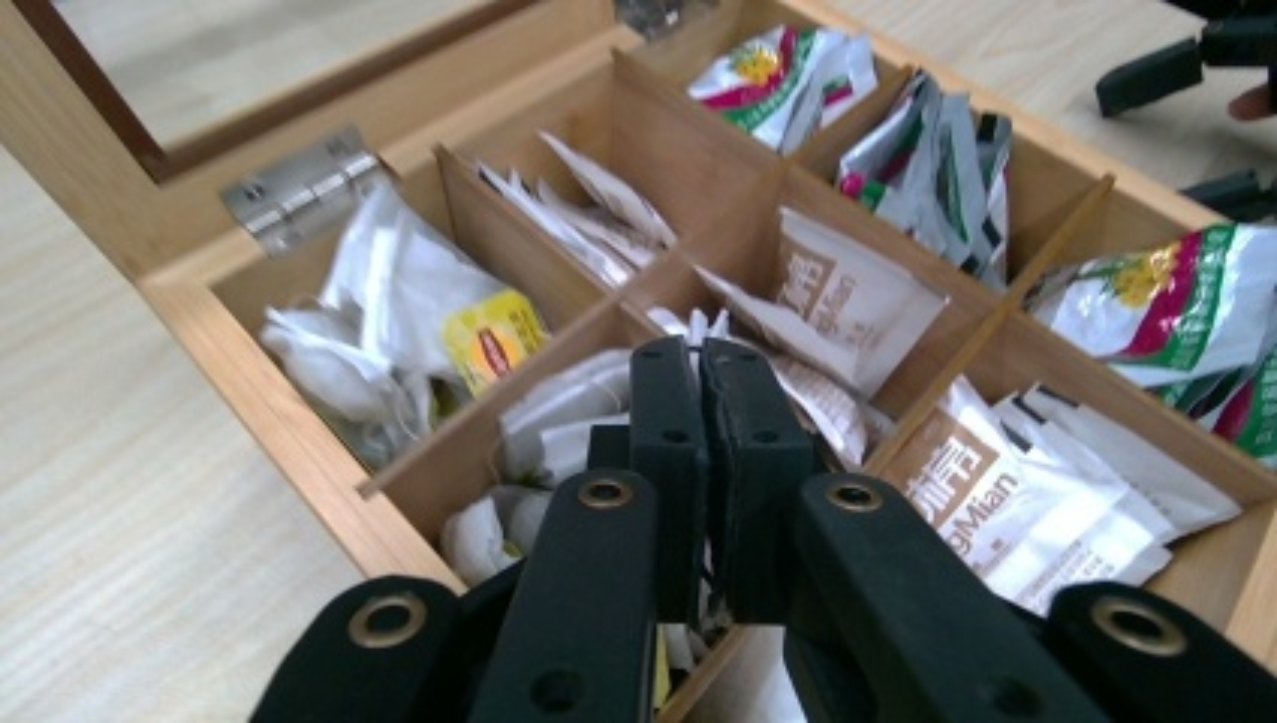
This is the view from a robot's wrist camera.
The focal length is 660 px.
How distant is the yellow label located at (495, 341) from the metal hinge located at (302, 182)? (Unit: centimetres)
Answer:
6.7 centimetres
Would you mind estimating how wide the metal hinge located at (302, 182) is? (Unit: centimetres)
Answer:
2.0 centimetres
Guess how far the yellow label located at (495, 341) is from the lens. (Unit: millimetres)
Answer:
166 millimetres
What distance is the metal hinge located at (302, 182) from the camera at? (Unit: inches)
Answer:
6.7 inches
